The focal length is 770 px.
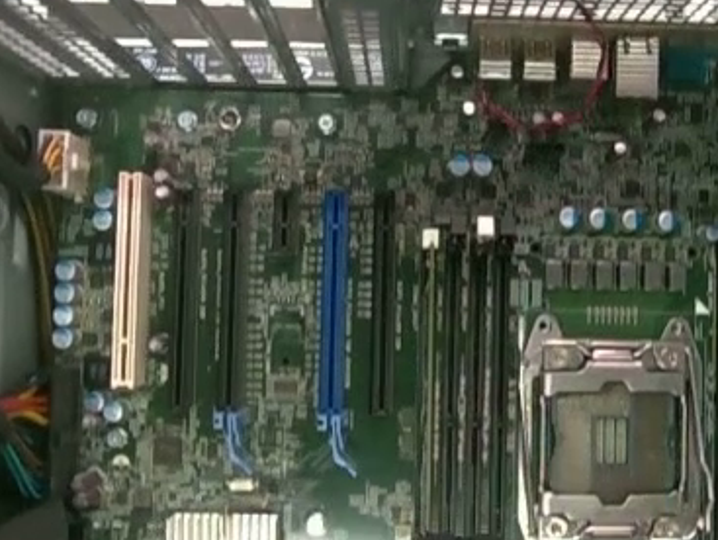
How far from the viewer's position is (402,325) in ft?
1.048

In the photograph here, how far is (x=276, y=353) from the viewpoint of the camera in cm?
32.2

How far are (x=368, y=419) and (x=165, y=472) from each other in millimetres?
86

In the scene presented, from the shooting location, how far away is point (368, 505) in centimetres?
31.7

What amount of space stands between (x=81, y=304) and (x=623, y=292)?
0.225 metres

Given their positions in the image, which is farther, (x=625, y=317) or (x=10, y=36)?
(x=625, y=317)

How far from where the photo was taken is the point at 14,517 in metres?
0.267

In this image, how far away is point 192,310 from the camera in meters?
0.322

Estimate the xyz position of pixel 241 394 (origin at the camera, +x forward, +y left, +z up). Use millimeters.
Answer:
(320, 47, -51)

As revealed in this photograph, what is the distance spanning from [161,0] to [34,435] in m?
0.169

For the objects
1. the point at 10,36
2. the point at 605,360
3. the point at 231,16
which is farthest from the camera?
the point at 605,360

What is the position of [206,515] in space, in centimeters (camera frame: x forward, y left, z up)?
(31.5, 6.1, -9.9)

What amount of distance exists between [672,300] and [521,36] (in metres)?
0.125

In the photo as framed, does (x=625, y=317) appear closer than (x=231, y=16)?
No

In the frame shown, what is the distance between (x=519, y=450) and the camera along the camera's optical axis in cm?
31.3

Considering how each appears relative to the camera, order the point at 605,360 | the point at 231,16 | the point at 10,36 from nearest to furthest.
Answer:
the point at 231,16, the point at 10,36, the point at 605,360

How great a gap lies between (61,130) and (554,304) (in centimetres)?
21.9

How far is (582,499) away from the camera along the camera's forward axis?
0.308 meters

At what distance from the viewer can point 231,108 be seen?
1.075 ft

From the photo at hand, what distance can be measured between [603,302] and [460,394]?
0.071m

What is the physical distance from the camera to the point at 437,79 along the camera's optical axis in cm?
32.4

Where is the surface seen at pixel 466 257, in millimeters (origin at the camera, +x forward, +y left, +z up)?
(316, -45, 5)
